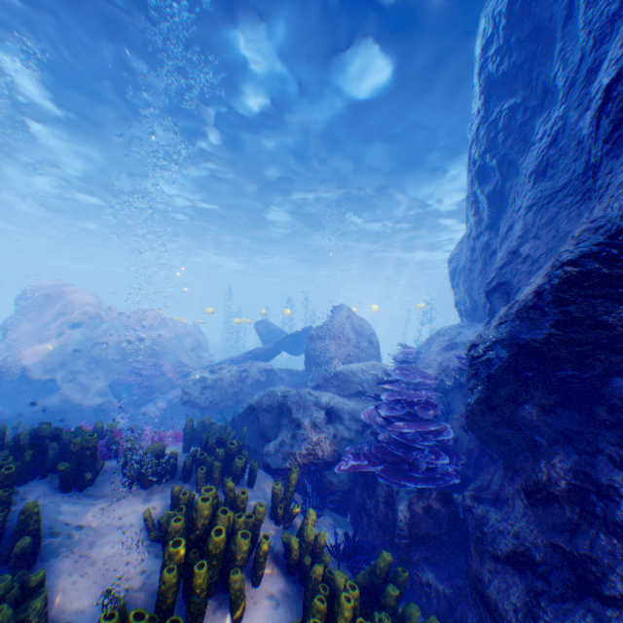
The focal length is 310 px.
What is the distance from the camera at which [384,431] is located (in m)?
5.09

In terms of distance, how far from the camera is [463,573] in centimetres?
405

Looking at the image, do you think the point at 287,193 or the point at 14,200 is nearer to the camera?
the point at 287,193

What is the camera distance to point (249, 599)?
3.11m

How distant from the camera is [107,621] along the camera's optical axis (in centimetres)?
227

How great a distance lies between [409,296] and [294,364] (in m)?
42.0

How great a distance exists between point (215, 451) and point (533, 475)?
417 centimetres

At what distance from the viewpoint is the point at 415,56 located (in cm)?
958

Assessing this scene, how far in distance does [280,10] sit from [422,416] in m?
10.9

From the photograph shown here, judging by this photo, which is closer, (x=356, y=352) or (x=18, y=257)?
(x=356, y=352)

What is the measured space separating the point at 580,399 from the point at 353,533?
3.19 m

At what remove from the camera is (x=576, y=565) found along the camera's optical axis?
286cm

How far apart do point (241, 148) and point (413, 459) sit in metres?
15.8

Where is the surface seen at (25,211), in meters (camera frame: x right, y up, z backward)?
(-26.77, 9.35, -29.19)

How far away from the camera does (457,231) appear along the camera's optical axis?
24.4 meters

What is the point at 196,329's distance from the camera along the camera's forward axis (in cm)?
2400

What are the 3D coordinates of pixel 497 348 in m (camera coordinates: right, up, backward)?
(2.14, -0.42, -3.57)

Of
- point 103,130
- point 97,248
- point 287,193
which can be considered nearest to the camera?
point 103,130

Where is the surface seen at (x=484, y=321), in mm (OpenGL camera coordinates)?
(3913, -231, -7055)

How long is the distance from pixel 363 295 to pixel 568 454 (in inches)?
2687

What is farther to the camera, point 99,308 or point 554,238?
point 99,308

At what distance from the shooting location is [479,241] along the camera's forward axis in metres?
8.59

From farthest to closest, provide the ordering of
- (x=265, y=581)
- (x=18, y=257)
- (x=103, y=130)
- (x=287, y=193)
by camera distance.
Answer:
(x=18, y=257)
(x=287, y=193)
(x=103, y=130)
(x=265, y=581)
